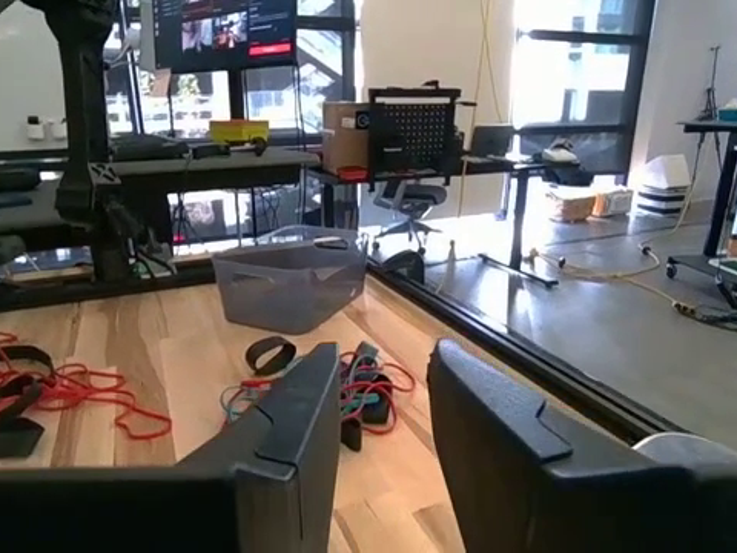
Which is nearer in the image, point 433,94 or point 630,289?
point 433,94

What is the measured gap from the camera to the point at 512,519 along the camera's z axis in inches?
2.58

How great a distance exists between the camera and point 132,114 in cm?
316.6

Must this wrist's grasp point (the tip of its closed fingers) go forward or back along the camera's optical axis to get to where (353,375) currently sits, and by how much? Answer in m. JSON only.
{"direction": "forward", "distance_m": 0.324}

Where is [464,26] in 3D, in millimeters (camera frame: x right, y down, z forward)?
(716, -1870, 3767)

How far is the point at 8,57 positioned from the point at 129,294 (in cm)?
261.2

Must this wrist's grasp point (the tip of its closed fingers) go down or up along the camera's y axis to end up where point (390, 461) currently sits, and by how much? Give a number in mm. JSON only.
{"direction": "down", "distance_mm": 116}

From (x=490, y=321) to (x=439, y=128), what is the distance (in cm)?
210.4

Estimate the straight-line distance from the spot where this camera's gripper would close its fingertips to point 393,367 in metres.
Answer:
0.389

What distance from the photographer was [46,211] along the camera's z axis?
0.954m

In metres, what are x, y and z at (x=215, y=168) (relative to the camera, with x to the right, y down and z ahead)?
(-0.318, -0.225, 1.022)

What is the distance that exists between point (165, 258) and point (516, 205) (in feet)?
9.683

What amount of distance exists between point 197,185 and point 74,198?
40.5 centimetres

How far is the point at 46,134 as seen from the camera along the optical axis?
2.607 m

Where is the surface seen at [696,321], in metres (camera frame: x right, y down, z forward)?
(1.757, 0.244, 2.746)

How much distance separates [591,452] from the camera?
6.2 cm

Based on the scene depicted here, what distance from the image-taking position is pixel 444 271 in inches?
140.92

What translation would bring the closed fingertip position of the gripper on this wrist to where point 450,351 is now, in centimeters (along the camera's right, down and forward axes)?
(1.1, -0.5, -1.1)

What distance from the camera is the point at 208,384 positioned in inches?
18.20

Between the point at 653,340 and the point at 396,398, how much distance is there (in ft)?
8.301

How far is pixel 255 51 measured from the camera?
1145 millimetres

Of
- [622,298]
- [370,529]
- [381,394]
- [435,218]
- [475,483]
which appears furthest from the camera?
[435,218]

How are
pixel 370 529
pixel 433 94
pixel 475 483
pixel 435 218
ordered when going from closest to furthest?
pixel 475 483, pixel 370 529, pixel 433 94, pixel 435 218

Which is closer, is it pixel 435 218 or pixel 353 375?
pixel 353 375

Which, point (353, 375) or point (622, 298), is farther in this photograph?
point (622, 298)

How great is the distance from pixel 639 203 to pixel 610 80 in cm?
123.2

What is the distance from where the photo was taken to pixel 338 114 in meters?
2.475
